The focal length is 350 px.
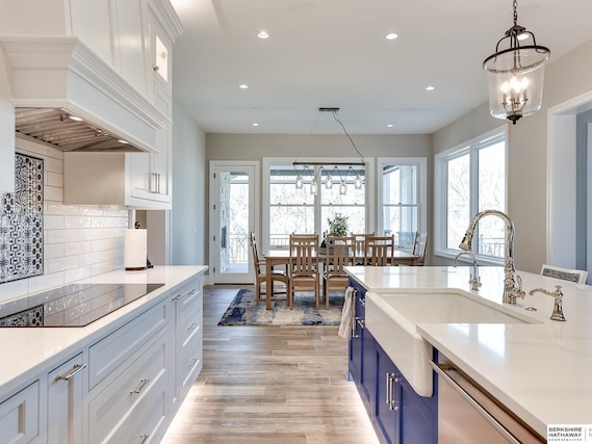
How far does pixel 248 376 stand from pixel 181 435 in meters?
0.81

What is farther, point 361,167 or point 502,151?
point 361,167

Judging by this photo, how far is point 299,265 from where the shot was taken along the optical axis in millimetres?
4849

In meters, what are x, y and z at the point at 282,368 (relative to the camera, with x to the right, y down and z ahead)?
(-0.11, 1.23, 2.97)

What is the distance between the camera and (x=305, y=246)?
482 centimetres

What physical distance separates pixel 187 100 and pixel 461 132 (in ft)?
13.5

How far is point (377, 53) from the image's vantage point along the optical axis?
3365 millimetres

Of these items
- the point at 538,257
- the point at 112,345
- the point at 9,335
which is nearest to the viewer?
the point at 9,335

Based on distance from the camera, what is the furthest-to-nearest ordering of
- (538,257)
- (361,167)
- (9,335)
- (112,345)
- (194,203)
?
(361,167) > (194,203) > (538,257) > (112,345) > (9,335)

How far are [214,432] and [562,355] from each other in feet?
6.22

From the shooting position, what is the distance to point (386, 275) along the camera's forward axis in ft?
7.75

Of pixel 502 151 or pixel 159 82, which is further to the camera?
pixel 502 151

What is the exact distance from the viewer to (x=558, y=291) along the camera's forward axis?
1.20 meters

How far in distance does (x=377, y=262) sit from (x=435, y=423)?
378 cm

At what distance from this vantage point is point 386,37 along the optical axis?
307 cm

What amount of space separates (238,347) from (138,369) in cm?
197

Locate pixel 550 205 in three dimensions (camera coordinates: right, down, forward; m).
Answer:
(2.57, -0.17, 3.62)

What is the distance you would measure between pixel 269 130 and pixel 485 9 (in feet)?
13.6

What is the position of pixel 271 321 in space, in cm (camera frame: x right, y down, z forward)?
(-30, 120, 426)

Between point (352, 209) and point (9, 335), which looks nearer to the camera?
point (9, 335)

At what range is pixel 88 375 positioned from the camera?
114cm

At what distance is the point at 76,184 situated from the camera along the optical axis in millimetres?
1992

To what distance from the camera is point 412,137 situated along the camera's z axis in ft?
22.0
